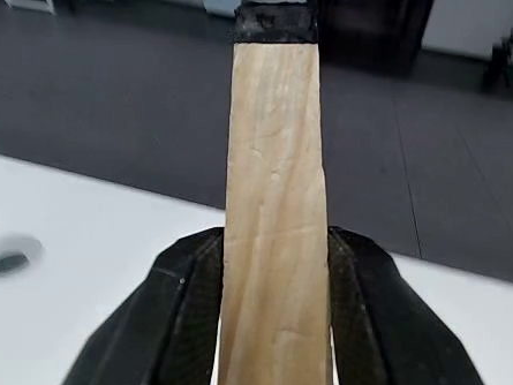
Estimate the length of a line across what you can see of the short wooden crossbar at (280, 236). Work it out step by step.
True size ≈ 2.7 cm
Opposite edges: (225, 236), (326, 236)
Apparent size = 326 - 225 = 101 px
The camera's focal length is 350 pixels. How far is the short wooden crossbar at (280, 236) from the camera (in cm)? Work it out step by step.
Distance = focal length × true size / apparent size = 350 × 2.7 / 101 = 9.4 cm
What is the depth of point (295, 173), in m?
0.097
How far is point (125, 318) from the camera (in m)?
0.061
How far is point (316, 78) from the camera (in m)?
0.106
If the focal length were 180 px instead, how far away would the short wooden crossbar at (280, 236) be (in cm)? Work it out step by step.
Distance = focal length × true size / apparent size = 180 × 2.7 / 101 = 4.8 cm
